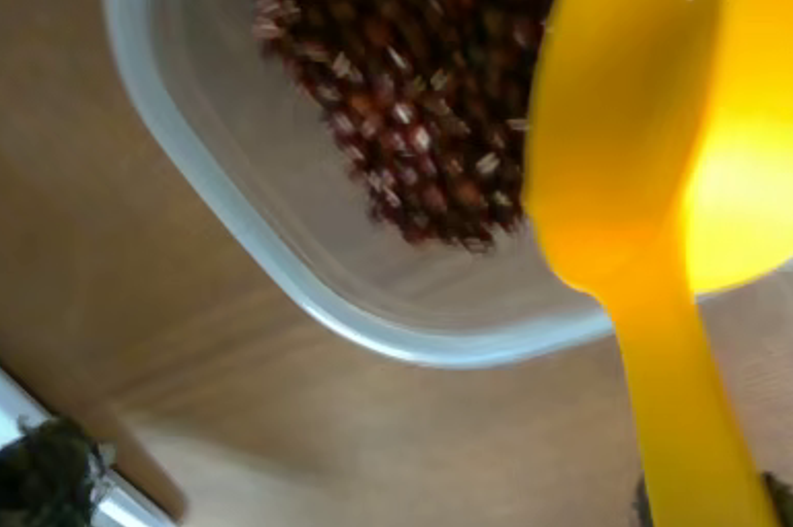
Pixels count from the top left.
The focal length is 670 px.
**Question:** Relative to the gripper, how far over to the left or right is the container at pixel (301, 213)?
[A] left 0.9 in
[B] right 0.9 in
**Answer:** A

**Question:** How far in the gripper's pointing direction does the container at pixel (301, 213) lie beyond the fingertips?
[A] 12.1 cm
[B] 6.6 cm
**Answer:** A

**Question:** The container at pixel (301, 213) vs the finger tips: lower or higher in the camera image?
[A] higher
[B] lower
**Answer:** A

